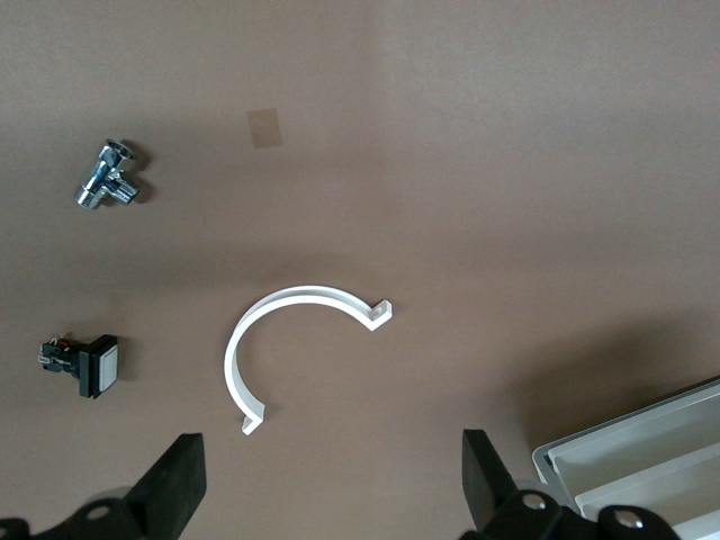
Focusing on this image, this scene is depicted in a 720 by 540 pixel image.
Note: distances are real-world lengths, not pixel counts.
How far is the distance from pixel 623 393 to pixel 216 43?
0.54 meters

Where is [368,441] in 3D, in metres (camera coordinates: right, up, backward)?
(0.005, -0.187, -0.488)

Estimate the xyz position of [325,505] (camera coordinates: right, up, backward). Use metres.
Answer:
(-0.045, -0.276, -0.519)

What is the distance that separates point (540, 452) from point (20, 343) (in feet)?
1.83

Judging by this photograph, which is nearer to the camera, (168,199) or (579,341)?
(168,199)

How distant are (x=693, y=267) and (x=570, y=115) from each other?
0.22 metres

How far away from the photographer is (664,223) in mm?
420

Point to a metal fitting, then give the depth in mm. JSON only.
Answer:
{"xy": [110, 179], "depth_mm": 347}

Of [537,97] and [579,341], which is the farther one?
[579,341]

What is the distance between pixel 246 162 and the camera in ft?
1.19

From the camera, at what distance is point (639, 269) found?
437mm

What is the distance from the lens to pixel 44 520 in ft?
1.59

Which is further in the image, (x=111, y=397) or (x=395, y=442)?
(x=395, y=442)

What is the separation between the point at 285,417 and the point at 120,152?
29.9 centimetres

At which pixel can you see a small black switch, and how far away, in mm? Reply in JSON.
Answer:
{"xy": [86, 362], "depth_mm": 390}

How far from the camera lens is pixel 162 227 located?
37.8 centimetres

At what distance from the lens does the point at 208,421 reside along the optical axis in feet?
1.50

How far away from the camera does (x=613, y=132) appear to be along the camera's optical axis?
1.254 ft

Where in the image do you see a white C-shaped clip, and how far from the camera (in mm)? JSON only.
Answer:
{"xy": [240, 330], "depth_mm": 403}

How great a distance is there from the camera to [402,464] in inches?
19.91
